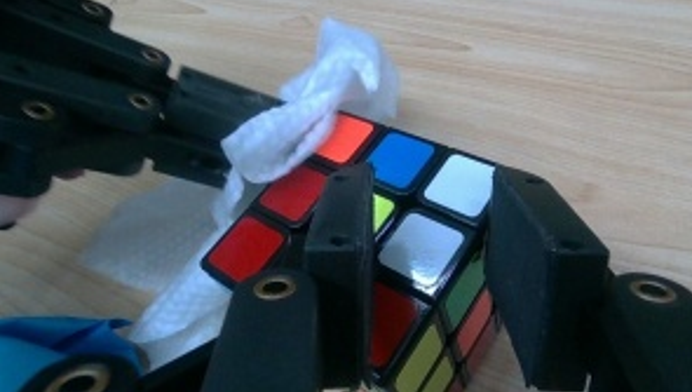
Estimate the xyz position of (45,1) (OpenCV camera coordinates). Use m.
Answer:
(-0.076, -0.050, 0.134)

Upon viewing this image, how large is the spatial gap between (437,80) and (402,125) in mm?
29

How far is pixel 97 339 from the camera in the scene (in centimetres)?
15.4

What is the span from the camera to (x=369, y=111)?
150mm

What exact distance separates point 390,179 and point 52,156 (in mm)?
70

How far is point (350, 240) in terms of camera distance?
7.3cm

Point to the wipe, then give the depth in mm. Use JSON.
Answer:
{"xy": [338, 83], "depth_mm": 135}

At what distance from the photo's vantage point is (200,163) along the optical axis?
0.127m

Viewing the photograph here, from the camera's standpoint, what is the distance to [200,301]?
0.573 ft

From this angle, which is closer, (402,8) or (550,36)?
(550,36)

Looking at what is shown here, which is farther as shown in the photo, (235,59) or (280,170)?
(235,59)

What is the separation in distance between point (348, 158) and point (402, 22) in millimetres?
161

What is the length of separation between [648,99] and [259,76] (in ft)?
0.586

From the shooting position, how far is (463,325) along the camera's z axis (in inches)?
3.92

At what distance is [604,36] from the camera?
20.7 cm

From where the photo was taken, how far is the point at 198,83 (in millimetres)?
137

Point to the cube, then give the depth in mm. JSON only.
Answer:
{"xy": [402, 158], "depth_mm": 107}

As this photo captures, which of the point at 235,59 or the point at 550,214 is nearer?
the point at 550,214

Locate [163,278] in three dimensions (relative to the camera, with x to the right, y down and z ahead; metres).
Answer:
(-0.069, 0.031, 0.201)
